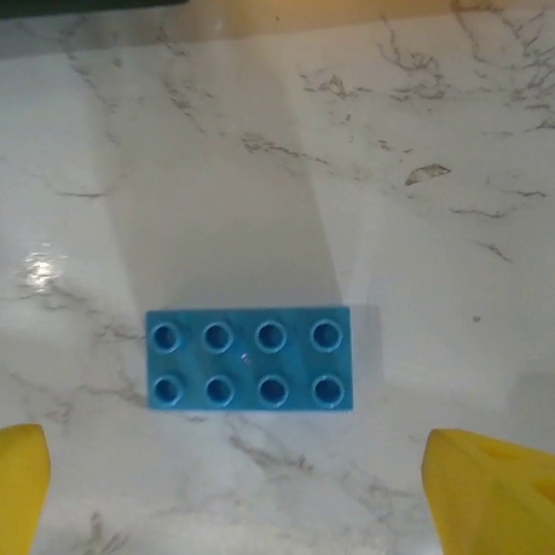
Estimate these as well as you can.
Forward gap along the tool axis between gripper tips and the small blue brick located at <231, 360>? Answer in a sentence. For the fingertips to be even with the small blue brick located at <231, 360>, the arm must advance 5.0 cm.
